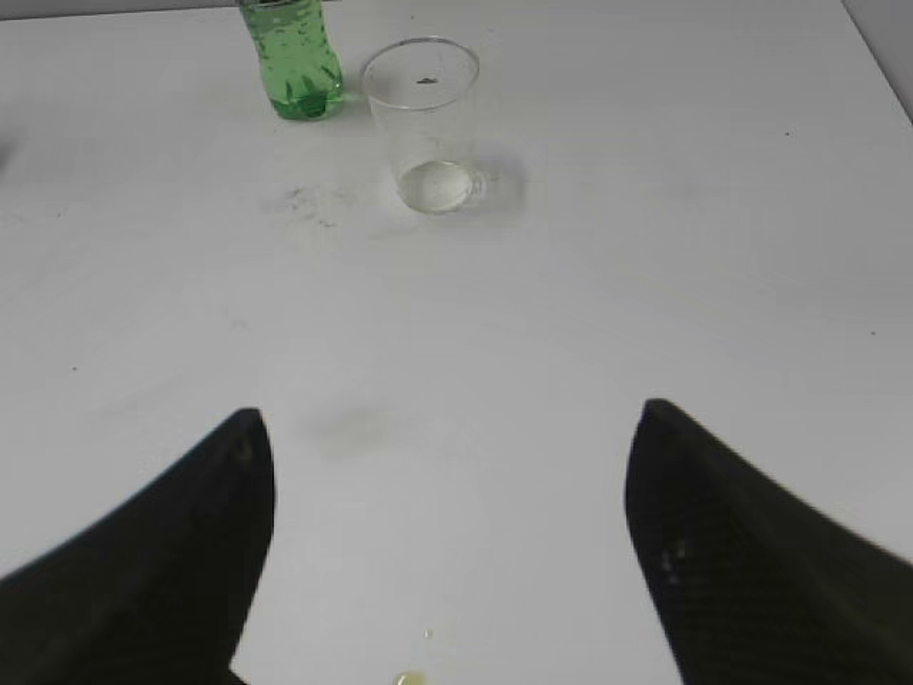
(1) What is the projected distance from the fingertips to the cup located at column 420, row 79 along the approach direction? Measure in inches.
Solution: Approximately 15.0 in
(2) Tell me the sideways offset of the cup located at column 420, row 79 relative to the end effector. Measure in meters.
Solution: Left 0.014 m
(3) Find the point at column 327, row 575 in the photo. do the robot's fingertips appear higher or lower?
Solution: Higher
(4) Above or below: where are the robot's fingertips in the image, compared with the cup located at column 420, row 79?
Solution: Below
